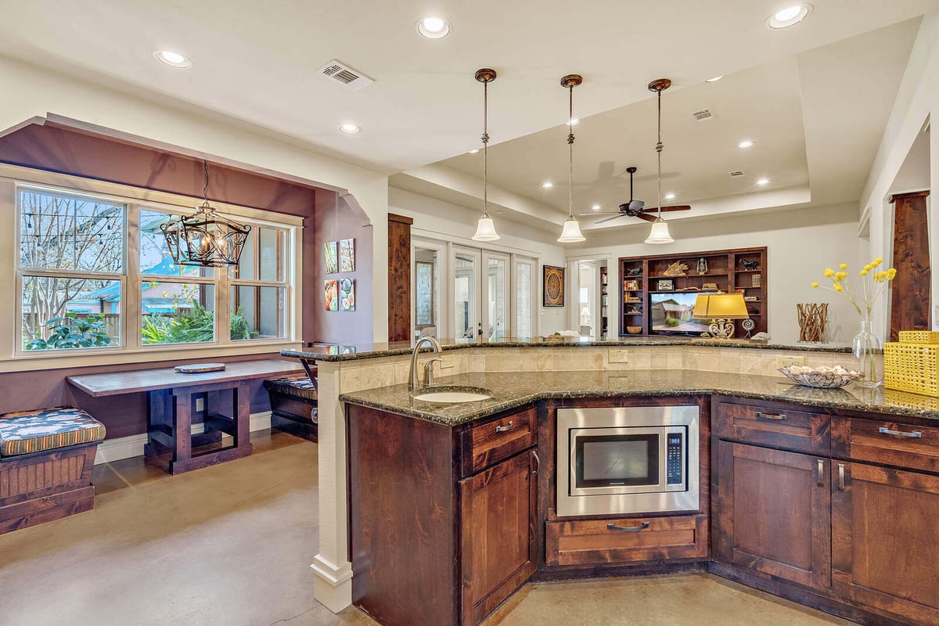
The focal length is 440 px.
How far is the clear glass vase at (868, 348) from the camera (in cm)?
218.0
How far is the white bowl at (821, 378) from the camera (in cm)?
211.3
